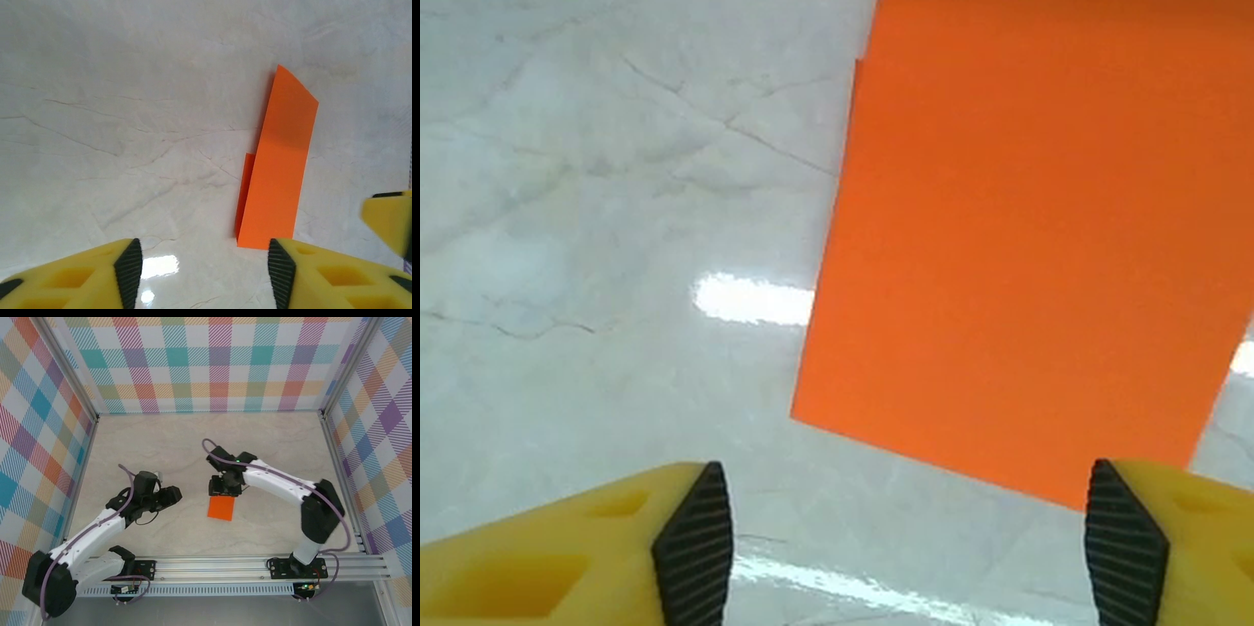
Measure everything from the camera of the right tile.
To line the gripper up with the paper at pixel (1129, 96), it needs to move 5 centimeters to the right.
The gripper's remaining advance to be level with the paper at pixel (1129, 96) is 9 centimeters.
